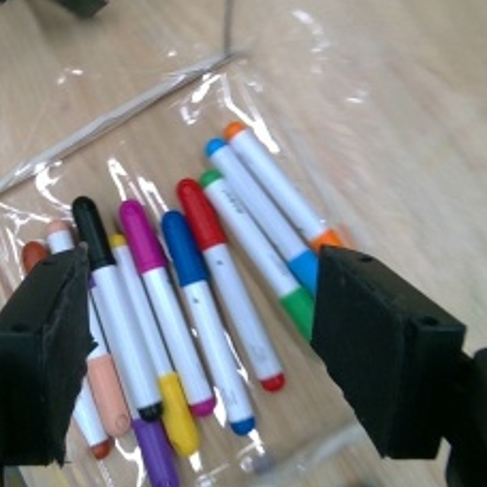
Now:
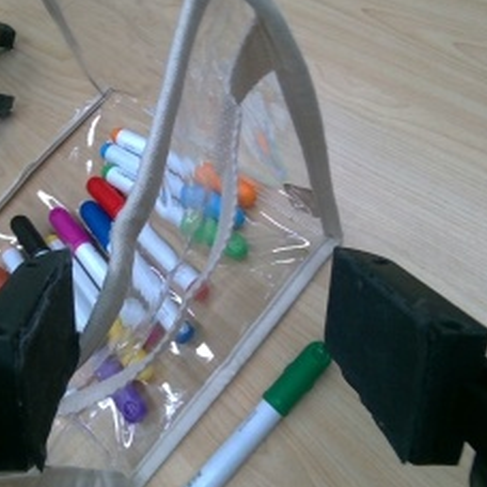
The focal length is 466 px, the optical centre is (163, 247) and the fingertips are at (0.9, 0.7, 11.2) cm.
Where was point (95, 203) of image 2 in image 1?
[182, 216]
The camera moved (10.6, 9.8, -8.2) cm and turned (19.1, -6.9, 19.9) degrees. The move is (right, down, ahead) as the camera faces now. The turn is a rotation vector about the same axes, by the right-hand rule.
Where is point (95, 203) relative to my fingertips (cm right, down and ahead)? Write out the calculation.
Same point in image 1: (182, 216)
Lens distortion: small
Without the rotation = (182, 216) rotated by (-19.1, 6.9, -19.9) degrees = (255, 357)
Shift in x = 255 − 95 = 160 px
Pixels from centre = 255 − 163 = 92 px
Depth = (focal length × move right − pixels from centre × move ahead) ÷ shift = (466 × 10.6 − 92 × (-8.2)) ÷ 160 = (4939.6 − (-754.4)) ÷ 160 = 5694 ÷ 160 = 35.6 cm
Right of the camera = (x − centre x) × depth ÷ focal length = (95 − 163) × 35.6 ÷ 466 = -5.2 cm
Down from the camera = (y − centre y) × depth ÷ focal length = (203 − 247) × 35.6 ÷ 466 = -3.4 cm
From the fingertips = (right, down, depth) − fingertips = (-5.2, -3.4, 35.6) − (0.9, 0.7, 11.2) = (-6.1, -4.1, 24.4) cm
Would the fingertips close on that exact spot? no
